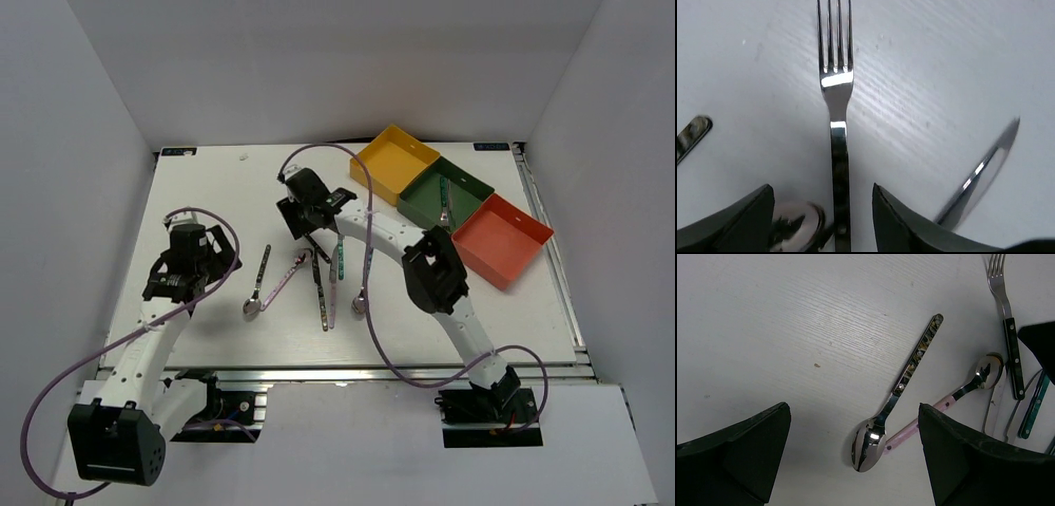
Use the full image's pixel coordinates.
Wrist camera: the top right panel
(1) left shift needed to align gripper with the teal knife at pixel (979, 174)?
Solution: no
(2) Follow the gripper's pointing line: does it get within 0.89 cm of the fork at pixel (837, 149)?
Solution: no
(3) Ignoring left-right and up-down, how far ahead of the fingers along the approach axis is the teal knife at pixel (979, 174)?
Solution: Roughly 4.0 cm.
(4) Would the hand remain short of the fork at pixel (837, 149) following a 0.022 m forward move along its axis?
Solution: yes
